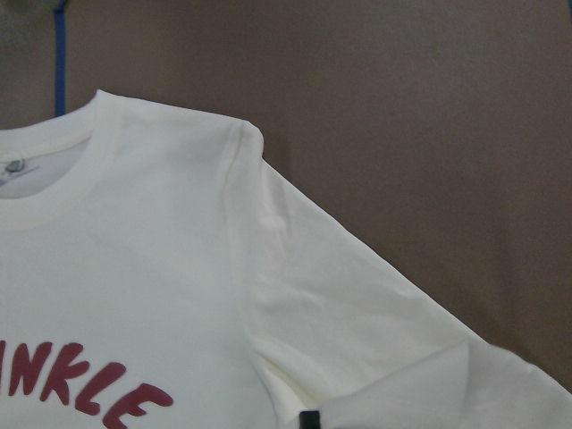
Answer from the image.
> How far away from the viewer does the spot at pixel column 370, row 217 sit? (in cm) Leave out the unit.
28.7
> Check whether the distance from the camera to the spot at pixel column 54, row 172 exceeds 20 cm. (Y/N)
Y
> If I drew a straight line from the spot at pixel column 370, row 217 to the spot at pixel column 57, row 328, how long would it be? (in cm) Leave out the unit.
25.6
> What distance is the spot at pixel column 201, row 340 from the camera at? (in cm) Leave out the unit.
29.3
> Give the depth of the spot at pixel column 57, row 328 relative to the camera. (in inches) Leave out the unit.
12.8
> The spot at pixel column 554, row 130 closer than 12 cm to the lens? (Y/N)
N
